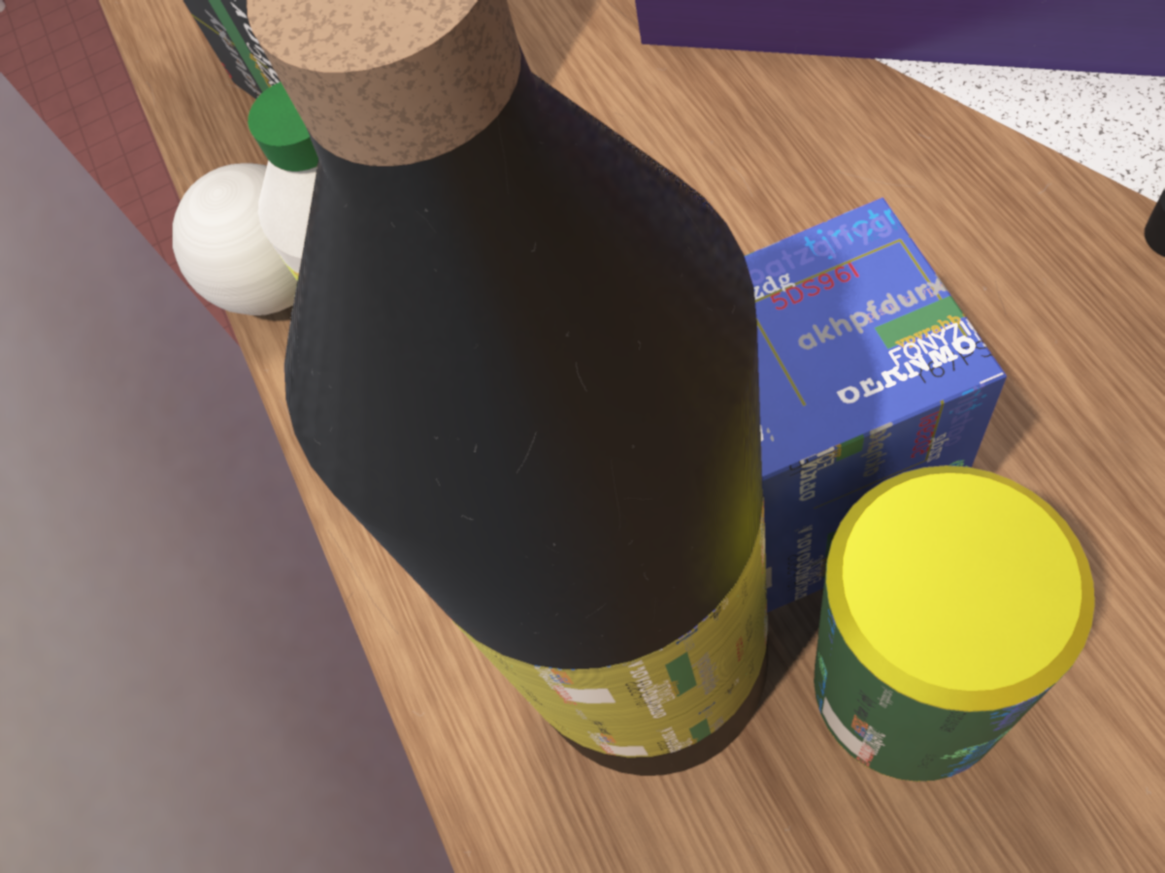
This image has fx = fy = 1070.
Prompt: Tell me how far it is between the bottle @ (x=529, y=373) and the box @ (x=855, y=381). Measure in metres. Use a full sentence.
Response: The vector from the bottle @ (x=529, y=373) to the box @ (x=855, y=381) has a length of 0.165 m.

Prompt: is the camera less than 0.33 m away from the ball @ (x=230, y=243)
Yes or no?
Response: no

Prompt: How much distance separates the camera from the bottle @ (x=529, y=373) (metres)? Use a full sentence.
Response: In this image, the depth of the bottle @ (x=529, y=373) is roughly 0.157 m.

Prompt: Which one is closer to the lens, the spot at pixel (x=889, y=389) or the spot at pixel (x=44, y=438), in this image? Use a full sentence.
Response: Between the spot at pixel (x=889, y=389) and the spot at pixel (x=44, y=438), the lens is nearest to the spot at pixel (x=889, y=389).

Prompt: Please report the distance between the lens and the box @ (x=855, y=381). Measure in metres. Use a full sentence.
Response: In this image, the depth of the box @ (x=855, y=381) is roughly 0.299 m.

